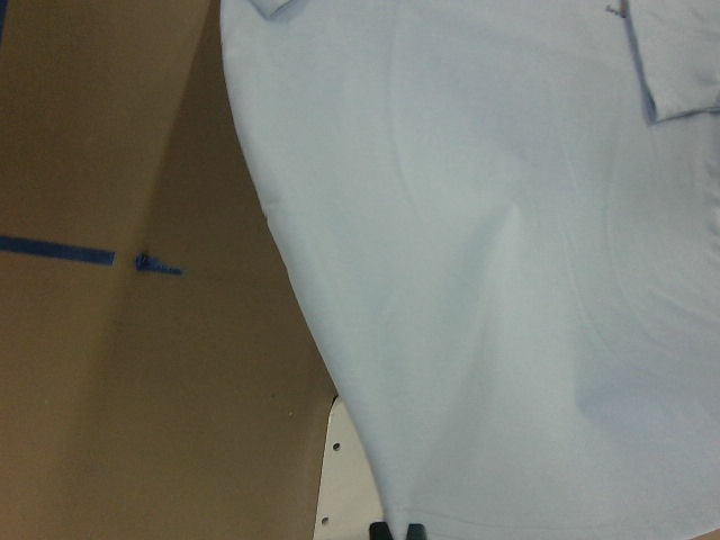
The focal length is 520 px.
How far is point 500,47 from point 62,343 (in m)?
0.412

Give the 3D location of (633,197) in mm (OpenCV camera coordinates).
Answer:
(263, -73, 502)

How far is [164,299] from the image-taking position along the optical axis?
0.382 metres

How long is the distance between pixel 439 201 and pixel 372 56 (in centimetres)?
12.5

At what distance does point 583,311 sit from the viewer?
0.469 meters

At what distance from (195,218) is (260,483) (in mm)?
213

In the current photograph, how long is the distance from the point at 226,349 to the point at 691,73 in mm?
512

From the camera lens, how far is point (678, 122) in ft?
1.688

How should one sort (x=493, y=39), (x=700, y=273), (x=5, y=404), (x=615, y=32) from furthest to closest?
1. (x=700, y=273)
2. (x=615, y=32)
3. (x=493, y=39)
4. (x=5, y=404)

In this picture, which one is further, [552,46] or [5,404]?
[552,46]

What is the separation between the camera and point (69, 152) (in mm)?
355

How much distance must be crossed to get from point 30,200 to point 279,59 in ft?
0.652

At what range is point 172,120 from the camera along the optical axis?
14.73 inches

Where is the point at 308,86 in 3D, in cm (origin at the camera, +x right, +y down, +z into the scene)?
(-3.9, -14.1, 39.4)

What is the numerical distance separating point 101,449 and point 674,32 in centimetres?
62.1

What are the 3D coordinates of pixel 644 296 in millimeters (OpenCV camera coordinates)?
(268, 22, 495)

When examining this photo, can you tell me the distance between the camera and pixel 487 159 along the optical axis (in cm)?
44.6

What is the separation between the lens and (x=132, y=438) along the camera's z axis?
38.2 cm

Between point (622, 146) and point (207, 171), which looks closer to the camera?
point (207, 171)

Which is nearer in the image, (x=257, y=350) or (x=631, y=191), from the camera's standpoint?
(x=257, y=350)

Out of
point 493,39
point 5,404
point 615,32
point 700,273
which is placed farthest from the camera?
point 700,273

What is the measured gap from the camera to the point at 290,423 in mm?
418

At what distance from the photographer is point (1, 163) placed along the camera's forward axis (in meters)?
0.343
